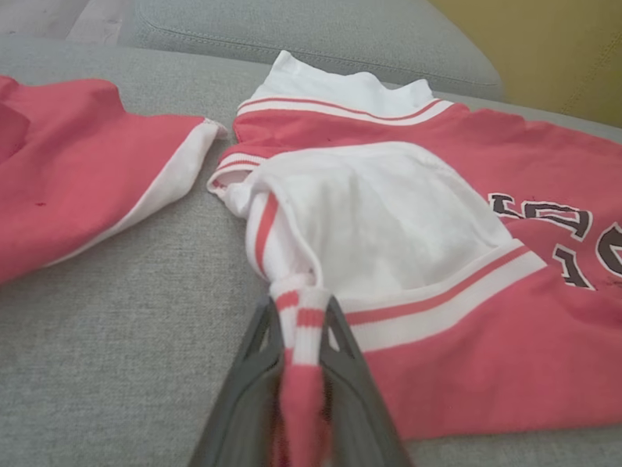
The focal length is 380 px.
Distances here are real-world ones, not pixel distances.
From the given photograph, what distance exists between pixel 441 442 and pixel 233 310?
89 mm

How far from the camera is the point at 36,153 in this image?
150mm

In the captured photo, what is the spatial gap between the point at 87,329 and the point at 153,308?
23mm

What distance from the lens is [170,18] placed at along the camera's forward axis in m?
0.46

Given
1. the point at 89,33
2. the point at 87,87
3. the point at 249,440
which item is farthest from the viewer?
the point at 89,33

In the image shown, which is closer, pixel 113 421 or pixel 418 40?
pixel 113 421

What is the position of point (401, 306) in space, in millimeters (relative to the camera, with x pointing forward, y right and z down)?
(134, 32, 26)

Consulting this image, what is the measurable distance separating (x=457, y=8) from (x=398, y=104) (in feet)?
2.17

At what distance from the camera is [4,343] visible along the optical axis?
0.381ft

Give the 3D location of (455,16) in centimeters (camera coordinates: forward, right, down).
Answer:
(80.8, 28.9, -43.5)

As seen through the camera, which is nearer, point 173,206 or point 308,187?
point 308,187

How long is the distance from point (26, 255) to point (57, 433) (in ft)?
0.19

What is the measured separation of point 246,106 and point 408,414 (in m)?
0.19

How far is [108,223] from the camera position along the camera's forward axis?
0.466ft

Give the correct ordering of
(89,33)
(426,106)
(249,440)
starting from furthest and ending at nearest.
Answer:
(89,33)
(426,106)
(249,440)

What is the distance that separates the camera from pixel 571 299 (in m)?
0.17

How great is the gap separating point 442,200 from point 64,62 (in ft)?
0.89

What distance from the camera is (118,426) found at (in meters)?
0.11

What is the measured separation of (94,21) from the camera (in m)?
1.22

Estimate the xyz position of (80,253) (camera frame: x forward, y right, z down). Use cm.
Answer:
(14.5, -9.0, 0.8)

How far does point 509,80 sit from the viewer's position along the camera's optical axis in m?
0.67

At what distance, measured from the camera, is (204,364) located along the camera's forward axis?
12.7cm

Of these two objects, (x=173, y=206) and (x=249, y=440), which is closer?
(x=249, y=440)
